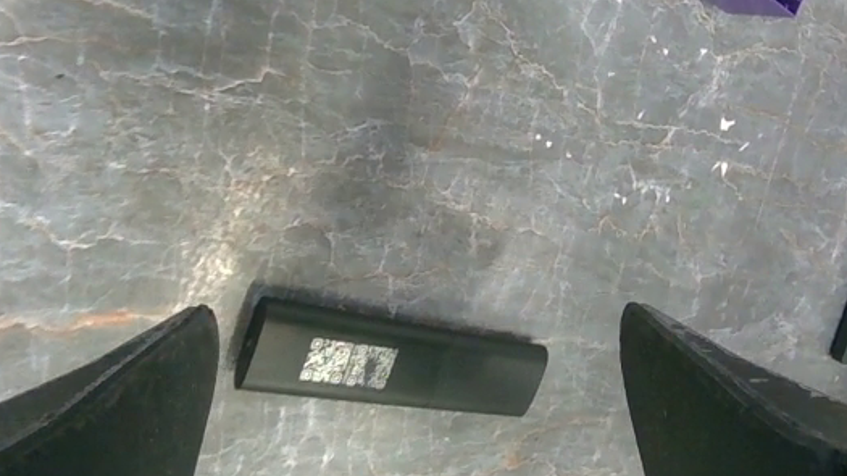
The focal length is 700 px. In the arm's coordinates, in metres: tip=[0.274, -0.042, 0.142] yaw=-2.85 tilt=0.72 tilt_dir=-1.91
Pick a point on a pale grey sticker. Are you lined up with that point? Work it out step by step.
Pale grey sticker: at (341, 362)
Going straight down, the gripper lands at: (254, 186)
Offset right in the image ≈ 0.027 m
Offset up in the image ≈ -0.074 m
Image right, in the arm's axes = (cos(yaw), sin(yaw)) = (cos(-2.85), sin(-2.85)) = (-0.958, -0.287)
Image up, in the arm's axes = (-sin(yaw), cos(yaw)) = (0.287, -0.958)
Move = offset right * image right + offset up * image up = 0.027 * (-0.958, -0.287) + (-0.074) * (0.287, -0.958) = (-0.047, 0.063) m
Target = tip + move = (0.274, -0.042) + (-0.047, 0.063) = (0.227, 0.021) m
Length of the move = sqrt((-0.047)^2 + 0.063^2) = 0.079 m
Lined up (within 0.02 m)? 0.079 >= 0.02, so no
